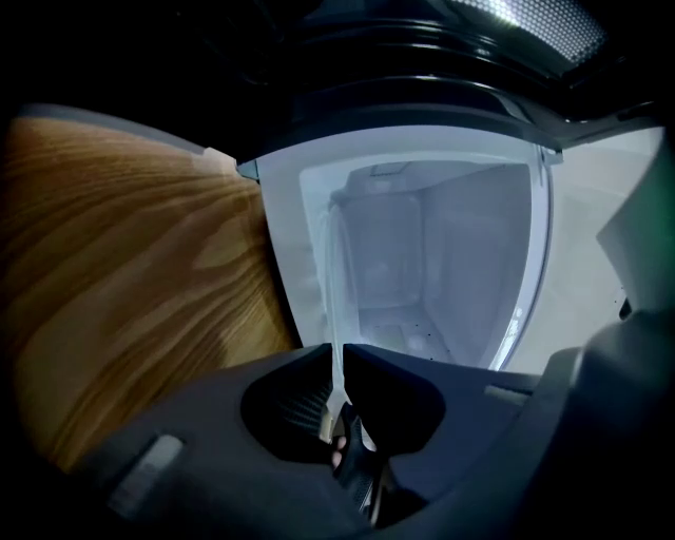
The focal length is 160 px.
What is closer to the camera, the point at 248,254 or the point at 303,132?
the point at 303,132

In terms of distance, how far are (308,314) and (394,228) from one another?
270mm

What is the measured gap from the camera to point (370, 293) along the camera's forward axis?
35.5 cm

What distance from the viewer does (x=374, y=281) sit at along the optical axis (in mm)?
350

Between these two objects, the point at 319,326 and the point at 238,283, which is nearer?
the point at 238,283

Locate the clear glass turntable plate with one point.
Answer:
(335, 307)

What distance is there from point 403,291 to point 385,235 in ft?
0.443

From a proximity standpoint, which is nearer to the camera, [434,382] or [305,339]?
[434,382]

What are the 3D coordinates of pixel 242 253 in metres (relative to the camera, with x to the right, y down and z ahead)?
(-0.065, -0.009, 0.099)

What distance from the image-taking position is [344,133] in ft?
0.246

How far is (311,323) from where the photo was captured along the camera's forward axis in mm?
129

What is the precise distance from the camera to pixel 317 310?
12.5 centimetres

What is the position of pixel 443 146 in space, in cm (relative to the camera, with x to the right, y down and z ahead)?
(6.7, -7.7, 7.6)

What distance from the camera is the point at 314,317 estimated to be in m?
0.128

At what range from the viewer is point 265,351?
0.112 m

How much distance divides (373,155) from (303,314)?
12.6cm

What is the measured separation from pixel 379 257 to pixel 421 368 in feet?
0.956

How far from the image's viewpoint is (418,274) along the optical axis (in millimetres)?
340
